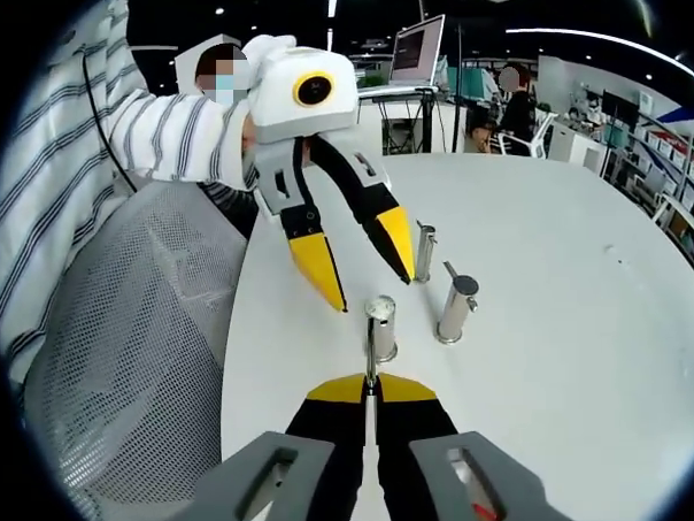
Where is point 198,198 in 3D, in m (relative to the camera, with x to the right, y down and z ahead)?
(-0.209, -0.088, 0.287)

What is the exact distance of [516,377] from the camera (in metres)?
0.149

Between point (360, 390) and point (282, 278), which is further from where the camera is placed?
point (282, 278)

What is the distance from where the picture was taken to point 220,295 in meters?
0.273

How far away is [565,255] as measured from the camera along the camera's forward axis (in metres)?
0.244

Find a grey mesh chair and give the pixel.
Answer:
(138, 367)

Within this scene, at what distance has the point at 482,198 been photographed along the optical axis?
370 mm

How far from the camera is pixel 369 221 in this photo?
155 mm

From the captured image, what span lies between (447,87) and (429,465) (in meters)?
2.089

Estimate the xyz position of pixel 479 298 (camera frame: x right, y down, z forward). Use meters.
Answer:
(0.134, 0.038, 0.218)

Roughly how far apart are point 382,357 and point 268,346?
10.3cm

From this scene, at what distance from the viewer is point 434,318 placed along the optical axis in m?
0.209

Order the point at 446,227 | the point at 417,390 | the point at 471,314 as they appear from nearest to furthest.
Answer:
the point at 417,390 < the point at 471,314 < the point at 446,227

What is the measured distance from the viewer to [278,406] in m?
0.161

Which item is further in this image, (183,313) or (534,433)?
(183,313)

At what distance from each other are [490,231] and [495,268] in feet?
0.254

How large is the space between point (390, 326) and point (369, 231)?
6.3 centimetres

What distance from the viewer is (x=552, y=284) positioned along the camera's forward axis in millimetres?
213
